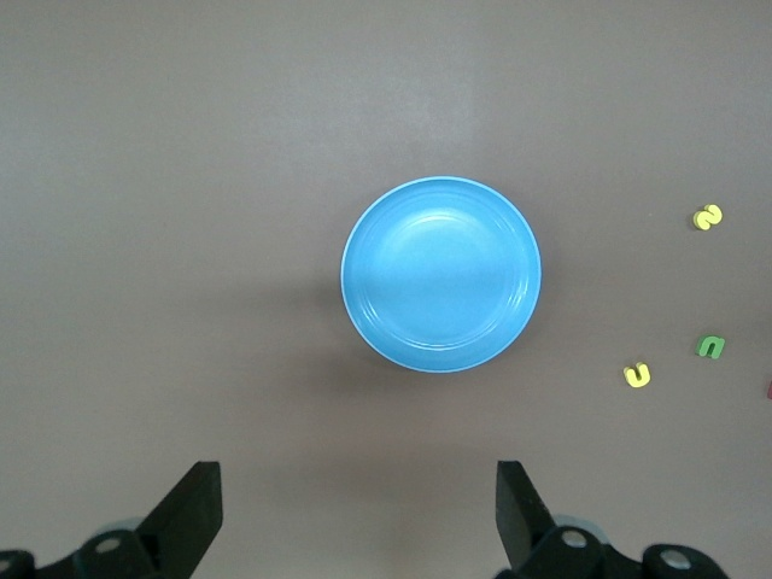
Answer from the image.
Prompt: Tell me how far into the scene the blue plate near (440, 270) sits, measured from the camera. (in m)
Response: About 0.478 meters.

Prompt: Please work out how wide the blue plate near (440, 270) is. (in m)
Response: About 0.196 meters.

